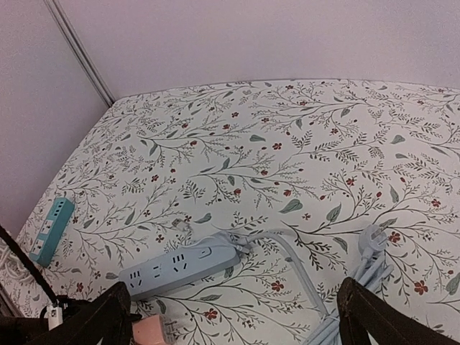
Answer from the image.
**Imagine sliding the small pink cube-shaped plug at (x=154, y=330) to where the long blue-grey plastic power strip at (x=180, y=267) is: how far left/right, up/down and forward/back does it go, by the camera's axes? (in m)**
right: 0.026, up: 0.065, forward: 0.054

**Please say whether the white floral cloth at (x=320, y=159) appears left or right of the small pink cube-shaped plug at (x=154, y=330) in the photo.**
right

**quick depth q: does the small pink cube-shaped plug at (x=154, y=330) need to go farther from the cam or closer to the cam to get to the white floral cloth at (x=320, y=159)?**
farther

